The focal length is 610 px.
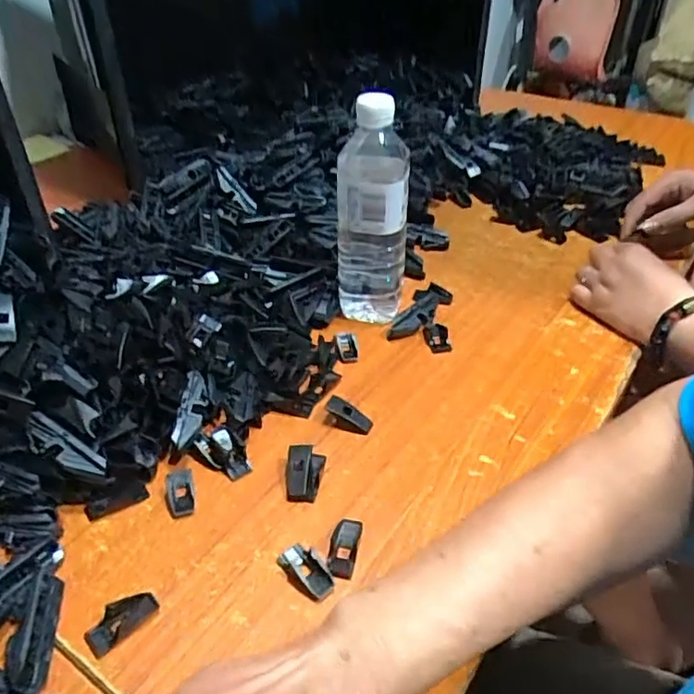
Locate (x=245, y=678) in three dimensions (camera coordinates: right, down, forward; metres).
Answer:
(-0.046, 0.149, 0.273)

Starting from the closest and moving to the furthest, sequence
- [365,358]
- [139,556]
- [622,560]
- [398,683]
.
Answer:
[398,683], [622,560], [139,556], [365,358]

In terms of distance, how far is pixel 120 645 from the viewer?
359 millimetres

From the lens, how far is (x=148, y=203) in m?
0.758

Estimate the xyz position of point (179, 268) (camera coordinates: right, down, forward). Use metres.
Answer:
(-0.181, -0.084, 0.655)

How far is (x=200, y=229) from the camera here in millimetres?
717

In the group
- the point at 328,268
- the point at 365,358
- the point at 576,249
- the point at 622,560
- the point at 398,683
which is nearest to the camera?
the point at 398,683

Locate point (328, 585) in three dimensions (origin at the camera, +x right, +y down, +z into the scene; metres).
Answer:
(-0.012, 0.152, 0.388)

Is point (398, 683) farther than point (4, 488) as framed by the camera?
No

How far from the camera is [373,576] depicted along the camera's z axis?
39.2cm

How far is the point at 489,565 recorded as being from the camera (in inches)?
11.56

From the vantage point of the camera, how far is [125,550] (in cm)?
41.3

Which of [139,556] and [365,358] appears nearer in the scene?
[139,556]

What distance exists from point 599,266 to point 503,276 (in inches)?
4.27

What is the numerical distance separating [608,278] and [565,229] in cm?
18.7

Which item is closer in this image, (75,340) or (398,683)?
(398,683)

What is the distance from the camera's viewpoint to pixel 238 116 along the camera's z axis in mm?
1009

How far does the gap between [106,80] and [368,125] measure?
40.7cm

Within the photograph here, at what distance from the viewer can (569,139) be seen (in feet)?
3.278

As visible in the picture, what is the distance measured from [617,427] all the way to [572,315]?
32.1cm

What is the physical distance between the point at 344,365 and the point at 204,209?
0.313 metres

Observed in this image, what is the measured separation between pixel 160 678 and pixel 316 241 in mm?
478

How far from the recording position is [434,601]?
28.3cm
